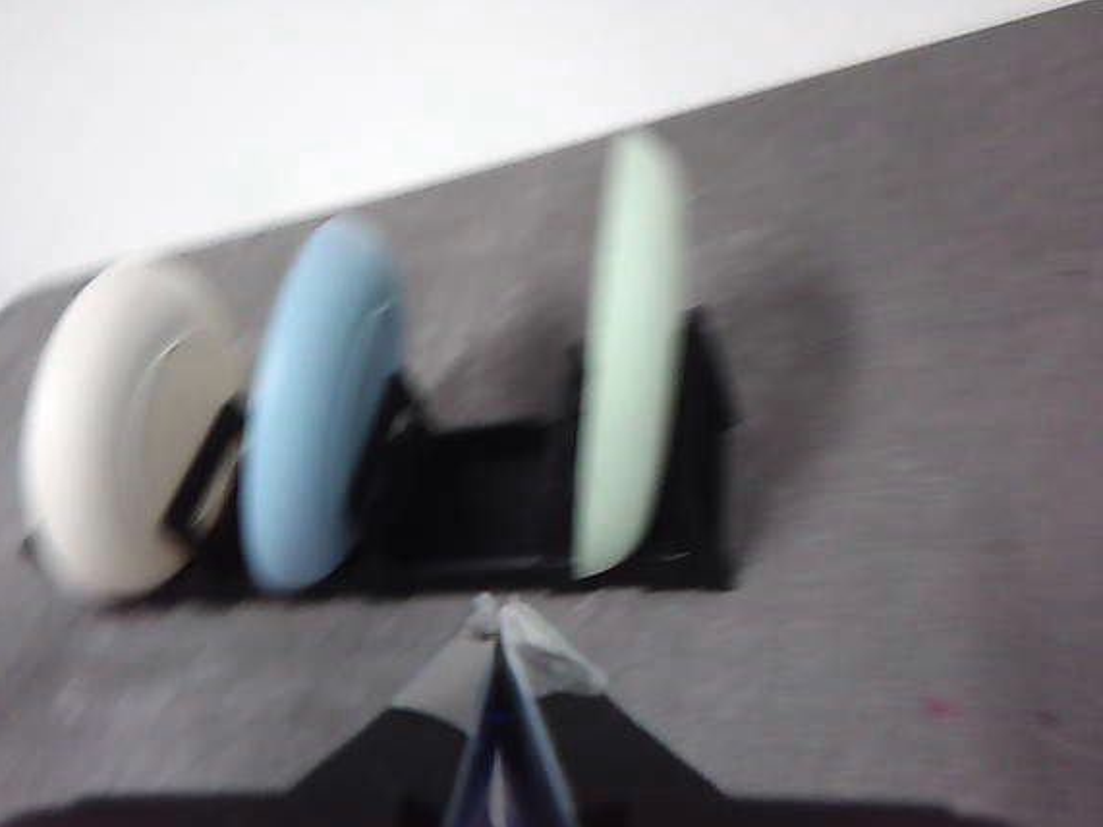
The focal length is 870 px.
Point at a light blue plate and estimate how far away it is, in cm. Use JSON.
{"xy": [327, 356], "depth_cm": 37.3}
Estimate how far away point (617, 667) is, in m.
0.408
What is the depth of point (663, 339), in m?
0.317
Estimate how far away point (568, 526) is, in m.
0.429
